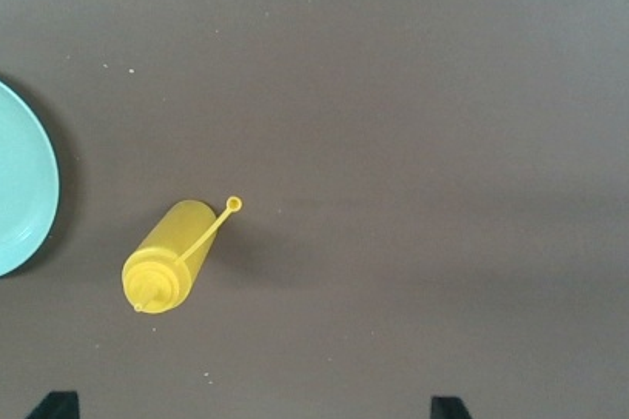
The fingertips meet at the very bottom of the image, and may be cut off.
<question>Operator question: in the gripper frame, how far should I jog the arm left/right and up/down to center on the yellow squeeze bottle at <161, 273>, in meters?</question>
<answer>Left 0.078 meters, down 0.020 meters.</answer>
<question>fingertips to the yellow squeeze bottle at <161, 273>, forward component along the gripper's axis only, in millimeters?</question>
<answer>229 millimeters.</answer>
